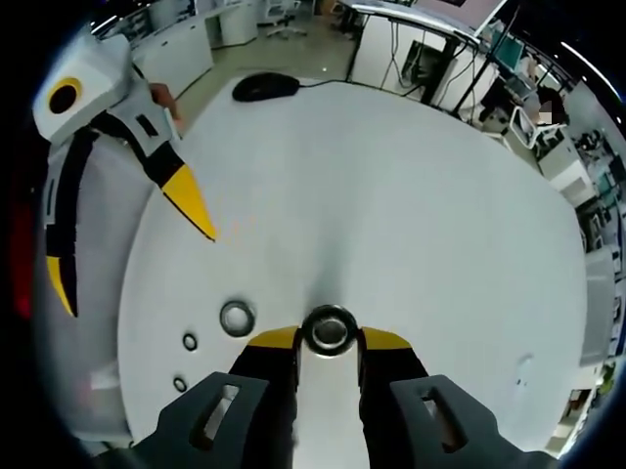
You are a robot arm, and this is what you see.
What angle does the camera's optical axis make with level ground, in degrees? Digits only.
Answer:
70
